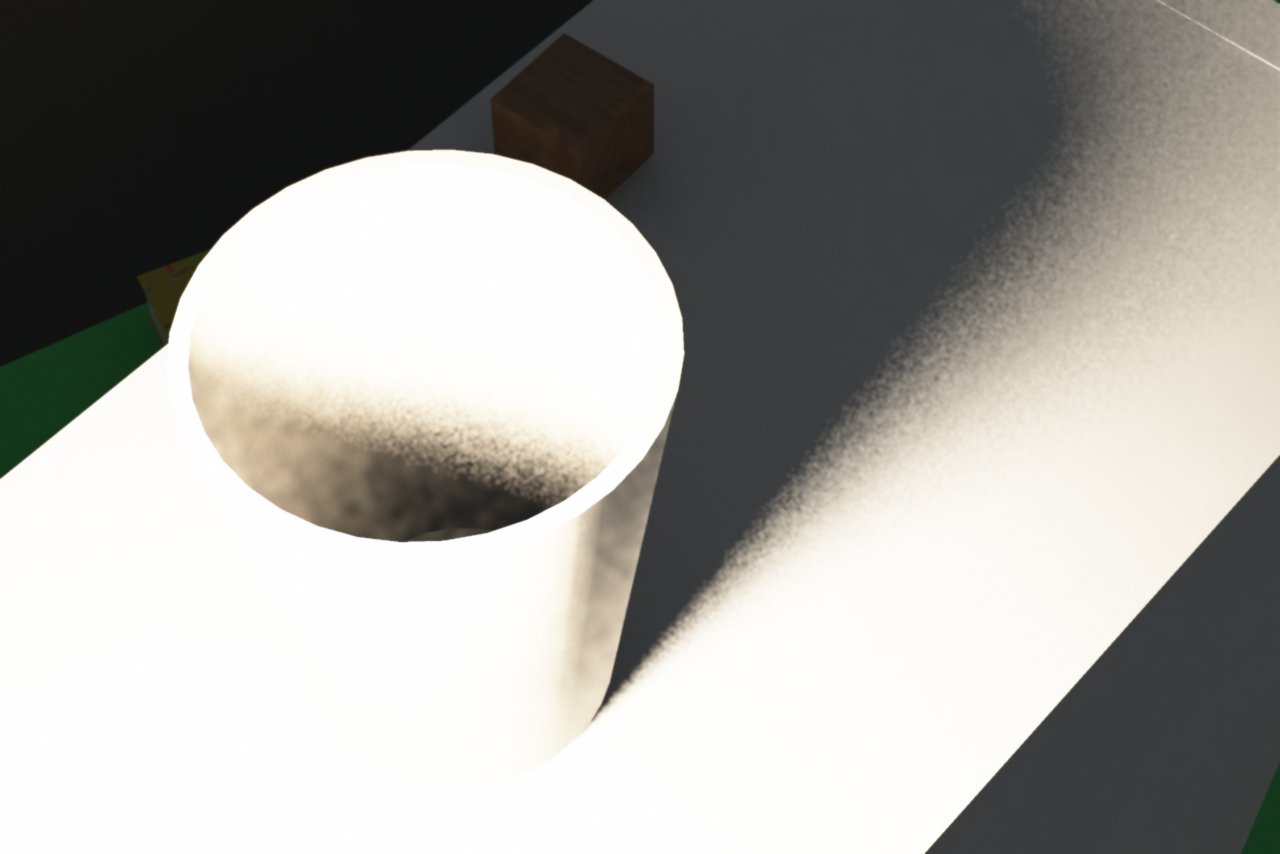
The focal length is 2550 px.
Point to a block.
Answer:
[576, 117]

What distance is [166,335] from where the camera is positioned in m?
1.191

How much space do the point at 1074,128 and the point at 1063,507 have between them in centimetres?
9.4

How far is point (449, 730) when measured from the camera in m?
0.413

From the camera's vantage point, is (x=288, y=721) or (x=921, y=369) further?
(x=921, y=369)

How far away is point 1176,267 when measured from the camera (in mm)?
502

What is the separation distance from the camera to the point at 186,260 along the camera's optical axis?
121.8 centimetres

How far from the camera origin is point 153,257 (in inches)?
68.59

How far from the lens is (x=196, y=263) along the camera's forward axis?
47.89 inches

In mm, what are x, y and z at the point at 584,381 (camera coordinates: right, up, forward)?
(-9, 7, 420)

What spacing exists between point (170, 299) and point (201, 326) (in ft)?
2.741

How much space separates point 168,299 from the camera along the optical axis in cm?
120.4

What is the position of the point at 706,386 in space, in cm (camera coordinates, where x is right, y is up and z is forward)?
(1.3, 0.8, 48.6)

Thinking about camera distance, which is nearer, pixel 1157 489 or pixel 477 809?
pixel 477 809

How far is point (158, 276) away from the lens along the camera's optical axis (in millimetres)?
1212

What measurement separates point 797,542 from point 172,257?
52.81 inches

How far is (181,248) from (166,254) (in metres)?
0.011
